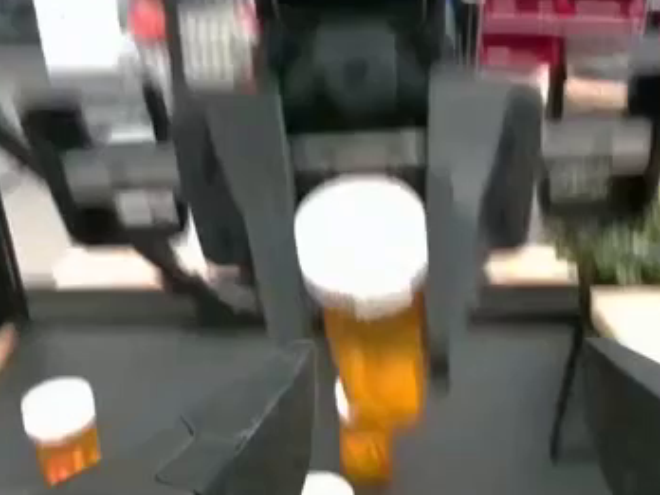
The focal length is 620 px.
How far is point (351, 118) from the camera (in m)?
0.17
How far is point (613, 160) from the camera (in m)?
0.18
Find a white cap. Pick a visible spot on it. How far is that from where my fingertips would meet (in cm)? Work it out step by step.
Where the fingertips would meet: at (447, 361), depth ≈ 10.9 cm
White cap: at (361, 217), depth ≈ 12.4 cm
Ahead = object depth - fingertip depth = 12.4 - 10.9 = 1.5 cm
Right of the fingertips ≈ -1.6 cm
Down from the fingertips ≈ -2.6 cm
Total distance = sqrt(ahead^2 + right^2 + down^2) = sqrt(1.5^2 + (-1.6)^2 + (-2.6)^2) = 3.4 cm
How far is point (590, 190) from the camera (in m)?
0.19
